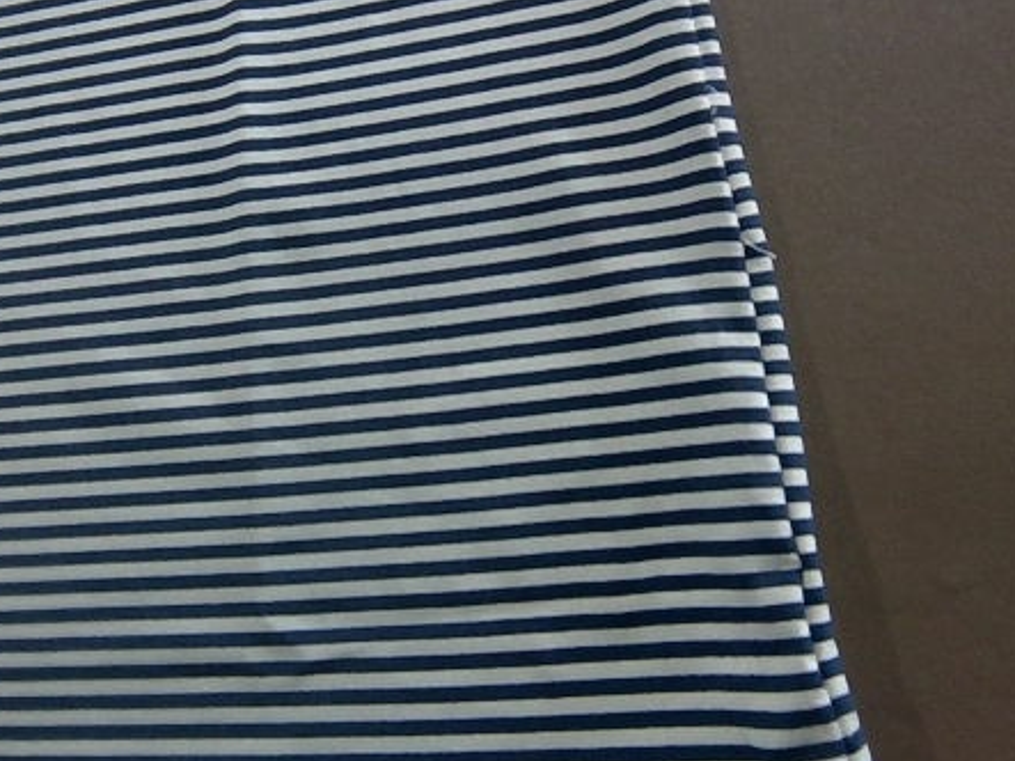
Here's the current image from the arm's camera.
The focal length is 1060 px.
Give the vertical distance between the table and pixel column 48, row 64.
About 0 mm.
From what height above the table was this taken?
About 228 mm.
